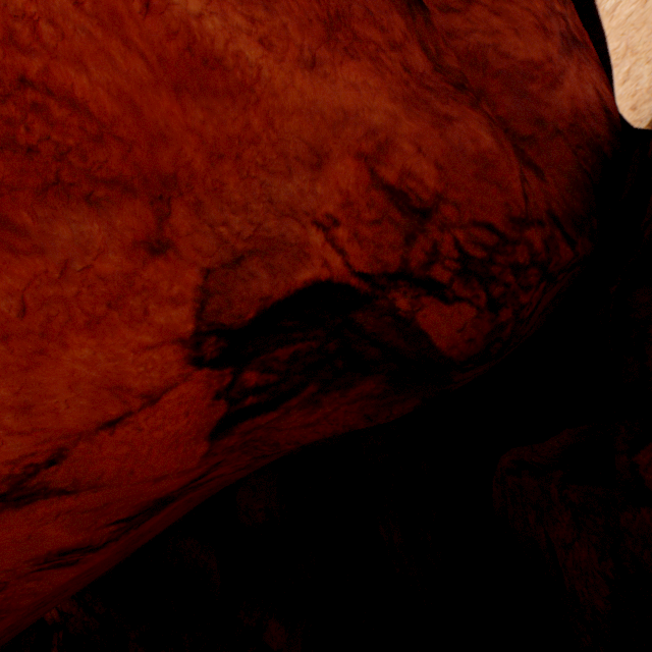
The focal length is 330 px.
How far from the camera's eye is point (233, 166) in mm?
1888

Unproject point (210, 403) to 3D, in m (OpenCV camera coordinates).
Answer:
(-0.97, 0.65, 2.73)

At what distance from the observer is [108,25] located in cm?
129

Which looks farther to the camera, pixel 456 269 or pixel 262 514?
pixel 262 514

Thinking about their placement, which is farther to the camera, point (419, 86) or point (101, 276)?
point (419, 86)

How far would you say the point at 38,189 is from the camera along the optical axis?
141cm

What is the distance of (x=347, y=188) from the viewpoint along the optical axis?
95.0 inches

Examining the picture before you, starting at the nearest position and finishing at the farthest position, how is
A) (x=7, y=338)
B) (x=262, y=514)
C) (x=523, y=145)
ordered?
(x=7, y=338), (x=523, y=145), (x=262, y=514)

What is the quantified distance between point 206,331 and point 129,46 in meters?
1.54

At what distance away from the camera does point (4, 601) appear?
122 inches

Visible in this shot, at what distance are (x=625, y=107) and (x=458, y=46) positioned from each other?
111 inches

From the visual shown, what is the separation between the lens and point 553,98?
3.48 m

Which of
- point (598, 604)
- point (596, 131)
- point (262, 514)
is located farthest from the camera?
point (262, 514)

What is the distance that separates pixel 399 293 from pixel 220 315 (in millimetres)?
1703

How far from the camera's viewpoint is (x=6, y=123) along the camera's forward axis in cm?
126

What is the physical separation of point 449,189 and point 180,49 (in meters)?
2.22

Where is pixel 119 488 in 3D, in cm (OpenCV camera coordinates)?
(-173, 136, 273)

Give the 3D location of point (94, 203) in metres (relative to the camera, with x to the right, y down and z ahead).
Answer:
(-1.10, -0.59, 1.55)

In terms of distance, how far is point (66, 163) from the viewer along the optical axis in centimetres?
142

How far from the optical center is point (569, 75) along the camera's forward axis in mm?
3648

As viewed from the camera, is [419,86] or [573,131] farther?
[573,131]

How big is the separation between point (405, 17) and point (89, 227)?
270 cm

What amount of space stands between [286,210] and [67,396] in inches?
71.6
